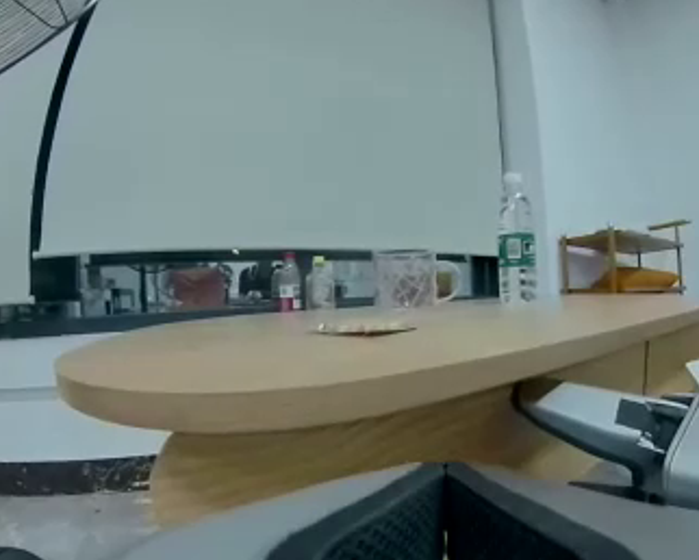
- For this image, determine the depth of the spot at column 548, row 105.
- 122.7cm.
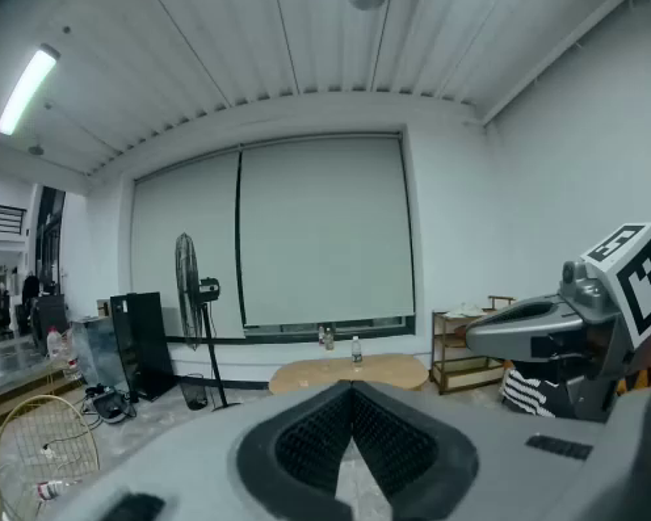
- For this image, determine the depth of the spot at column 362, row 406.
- 8.3cm.
